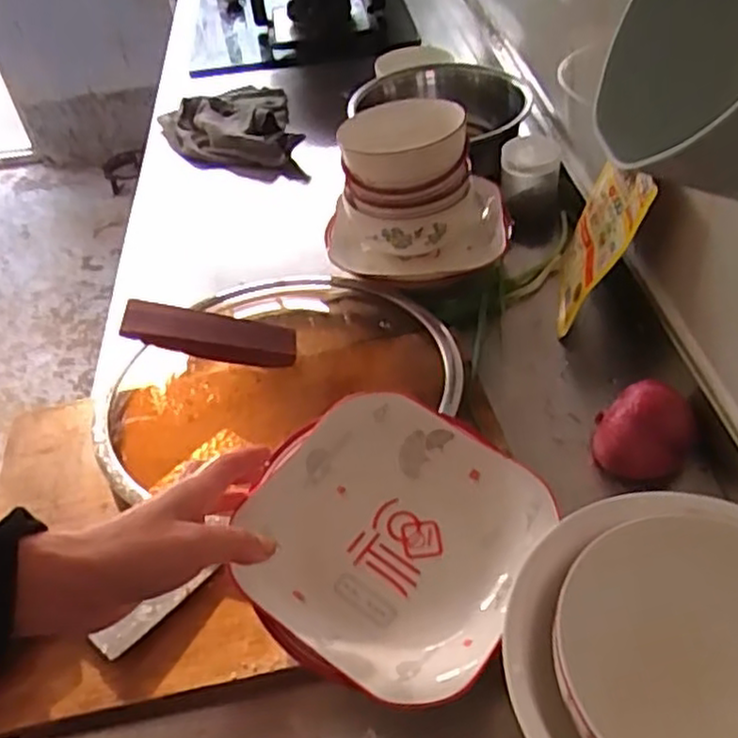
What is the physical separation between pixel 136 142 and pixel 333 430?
2.24 m

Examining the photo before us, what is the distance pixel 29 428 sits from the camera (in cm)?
67.3

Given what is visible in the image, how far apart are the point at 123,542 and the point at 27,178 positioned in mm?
2630

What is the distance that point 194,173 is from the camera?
107.3cm

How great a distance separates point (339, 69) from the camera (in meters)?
1.23

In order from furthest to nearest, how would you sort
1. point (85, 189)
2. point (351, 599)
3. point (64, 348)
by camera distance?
point (85, 189)
point (64, 348)
point (351, 599)

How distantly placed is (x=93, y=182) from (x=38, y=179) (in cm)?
25.1

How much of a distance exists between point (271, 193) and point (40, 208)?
1.78 meters

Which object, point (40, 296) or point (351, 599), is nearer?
point (351, 599)

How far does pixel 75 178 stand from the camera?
99.11 inches

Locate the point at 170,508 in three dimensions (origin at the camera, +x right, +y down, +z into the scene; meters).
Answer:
(-0.109, 0.077, 0.396)

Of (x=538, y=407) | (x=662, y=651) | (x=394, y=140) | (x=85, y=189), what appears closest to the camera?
(x=662, y=651)

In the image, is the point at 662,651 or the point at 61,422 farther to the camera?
the point at 61,422

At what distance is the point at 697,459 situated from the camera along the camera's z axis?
594 millimetres

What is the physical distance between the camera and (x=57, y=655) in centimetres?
50.5

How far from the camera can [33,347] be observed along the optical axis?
194.2 centimetres

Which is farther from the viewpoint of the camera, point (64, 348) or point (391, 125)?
point (64, 348)

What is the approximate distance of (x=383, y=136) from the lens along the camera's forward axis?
2.385 ft

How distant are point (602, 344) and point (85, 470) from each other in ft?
1.64

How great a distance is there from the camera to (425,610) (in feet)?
1.62

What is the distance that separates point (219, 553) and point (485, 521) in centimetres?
20.9

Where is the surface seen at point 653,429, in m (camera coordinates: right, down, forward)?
(0.227, 0.048, 0.574)

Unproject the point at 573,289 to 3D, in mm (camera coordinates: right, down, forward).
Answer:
(205, -80, 721)
